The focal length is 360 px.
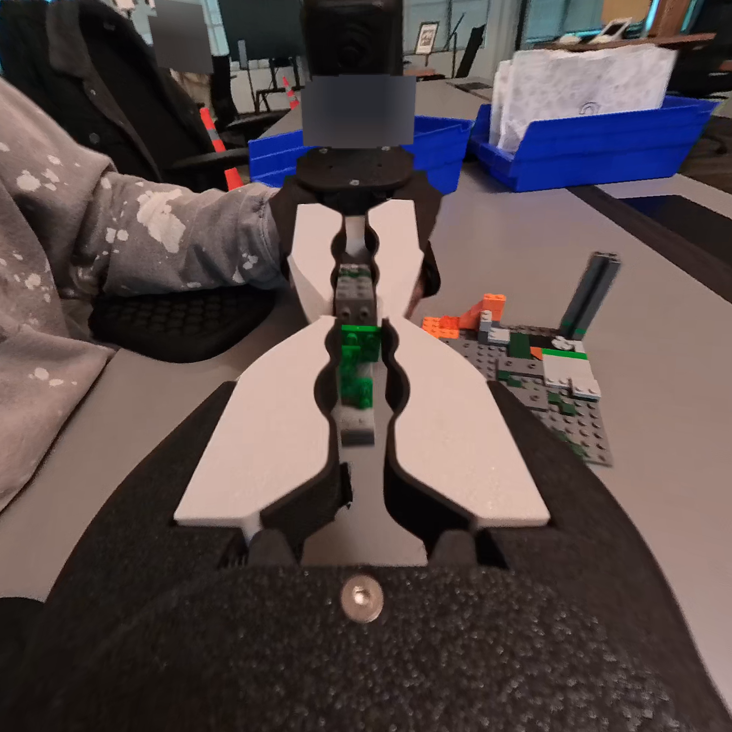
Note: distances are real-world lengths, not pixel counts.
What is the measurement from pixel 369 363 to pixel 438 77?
10.490 feet

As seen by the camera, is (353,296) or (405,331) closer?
(405,331)

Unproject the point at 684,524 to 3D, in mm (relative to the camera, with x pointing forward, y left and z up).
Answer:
(191, -162, -79)

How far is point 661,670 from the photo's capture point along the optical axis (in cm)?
4.9

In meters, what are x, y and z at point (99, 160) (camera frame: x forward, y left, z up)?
(0.311, 0.239, 0.186)

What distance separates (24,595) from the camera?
0.187m

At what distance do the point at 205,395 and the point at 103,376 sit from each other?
4.03 inches

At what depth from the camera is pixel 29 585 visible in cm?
19.0

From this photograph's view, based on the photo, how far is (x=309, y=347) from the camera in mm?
108

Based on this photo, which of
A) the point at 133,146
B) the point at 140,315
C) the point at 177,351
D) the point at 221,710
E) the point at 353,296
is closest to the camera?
the point at 221,710

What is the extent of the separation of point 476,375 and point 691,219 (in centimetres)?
56.7

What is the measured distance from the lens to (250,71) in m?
4.705

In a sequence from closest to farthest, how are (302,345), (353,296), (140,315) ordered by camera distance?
(302,345), (353,296), (140,315)

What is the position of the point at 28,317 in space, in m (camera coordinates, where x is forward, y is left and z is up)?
(0.261, 0.248, 0.037)

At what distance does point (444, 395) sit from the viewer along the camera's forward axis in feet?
0.298

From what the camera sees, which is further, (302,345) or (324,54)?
(324,54)

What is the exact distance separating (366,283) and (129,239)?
28.2 centimetres

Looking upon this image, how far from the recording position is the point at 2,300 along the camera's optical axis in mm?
238

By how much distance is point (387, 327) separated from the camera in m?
0.120

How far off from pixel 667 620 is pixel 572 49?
3676 millimetres

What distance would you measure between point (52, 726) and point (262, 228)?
12.55 inches

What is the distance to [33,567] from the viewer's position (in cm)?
19.7

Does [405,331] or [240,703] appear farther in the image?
[405,331]
